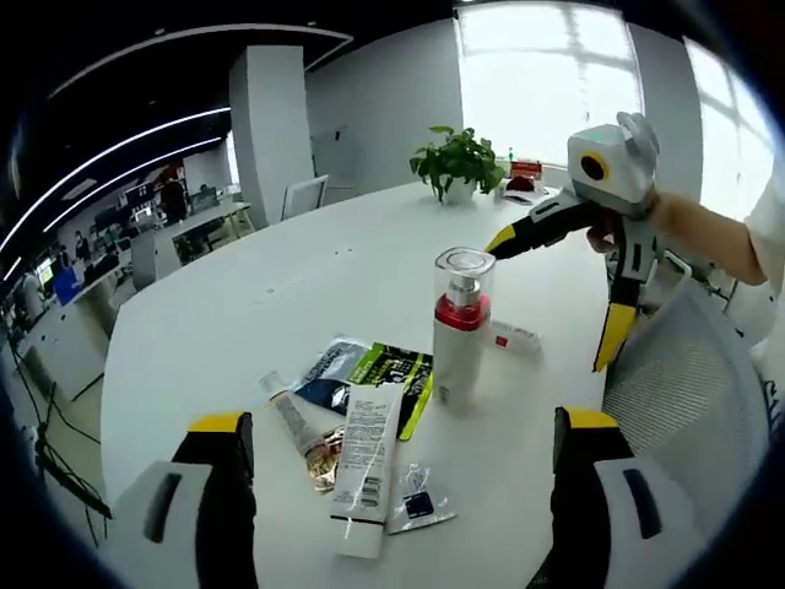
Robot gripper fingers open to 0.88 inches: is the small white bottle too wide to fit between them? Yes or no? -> yes
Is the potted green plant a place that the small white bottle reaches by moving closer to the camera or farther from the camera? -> farther
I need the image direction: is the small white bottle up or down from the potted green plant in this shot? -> down
